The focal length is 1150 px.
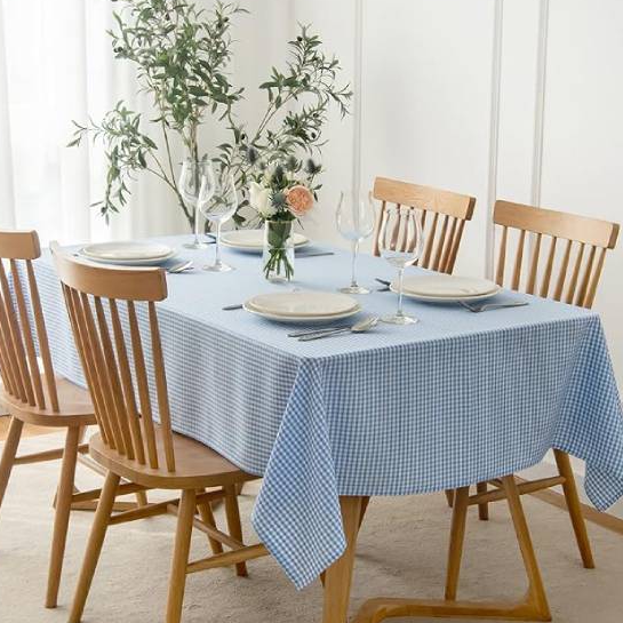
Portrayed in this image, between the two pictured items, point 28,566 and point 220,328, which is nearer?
point 220,328

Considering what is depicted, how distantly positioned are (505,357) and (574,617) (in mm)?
829

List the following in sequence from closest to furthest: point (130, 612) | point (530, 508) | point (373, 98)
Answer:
point (130, 612), point (530, 508), point (373, 98)

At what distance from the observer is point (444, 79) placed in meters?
4.17

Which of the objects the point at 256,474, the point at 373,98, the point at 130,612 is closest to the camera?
the point at 256,474

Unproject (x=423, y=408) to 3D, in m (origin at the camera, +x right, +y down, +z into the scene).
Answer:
(0.23, 0.20, 2.42)

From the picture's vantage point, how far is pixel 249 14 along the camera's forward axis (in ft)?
16.4

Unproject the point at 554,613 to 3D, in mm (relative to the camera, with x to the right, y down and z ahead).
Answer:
(621, 770, 2950)

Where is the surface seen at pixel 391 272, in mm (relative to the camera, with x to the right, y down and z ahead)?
(217, -105, 3133)

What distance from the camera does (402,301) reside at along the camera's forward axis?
277cm

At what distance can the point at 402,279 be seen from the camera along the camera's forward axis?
2.91 m

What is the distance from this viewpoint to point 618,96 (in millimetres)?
3467

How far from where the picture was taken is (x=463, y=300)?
2.70 m

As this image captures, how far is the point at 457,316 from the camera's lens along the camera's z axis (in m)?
2.62

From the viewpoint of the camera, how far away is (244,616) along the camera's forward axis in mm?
2918

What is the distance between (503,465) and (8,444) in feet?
4.65

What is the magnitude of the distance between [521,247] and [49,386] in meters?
1.35

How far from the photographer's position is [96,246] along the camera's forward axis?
326 centimetres

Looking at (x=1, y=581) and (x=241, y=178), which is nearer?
(x=1, y=581)

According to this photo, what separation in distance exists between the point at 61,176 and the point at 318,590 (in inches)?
90.0

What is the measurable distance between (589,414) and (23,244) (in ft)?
4.57

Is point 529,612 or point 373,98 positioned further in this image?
point 373,98

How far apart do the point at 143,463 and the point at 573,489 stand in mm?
1249
